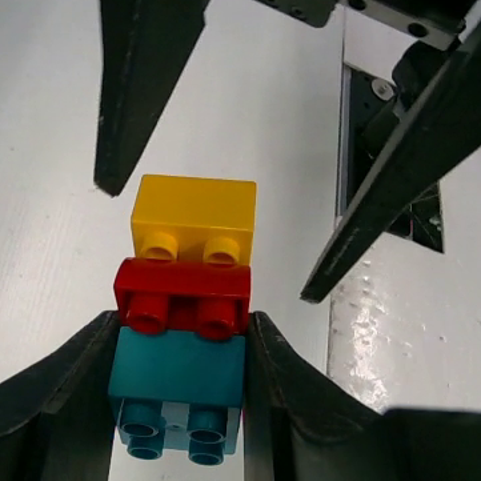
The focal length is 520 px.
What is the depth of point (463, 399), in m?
0.46
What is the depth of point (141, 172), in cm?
43.4
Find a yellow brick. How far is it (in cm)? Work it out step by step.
Location: (187, 217)
Edges: (132, 215), (253, 224)
Size in the image = √((253 − 132)² + (224 − 215)²) = 121 px
Physical size ≈ 3.1 cm
Depth = focal length × physical size ÷ size in the image = 520 × 3.1 ÷ 121 = 13.3 cm
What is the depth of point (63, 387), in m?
0.09
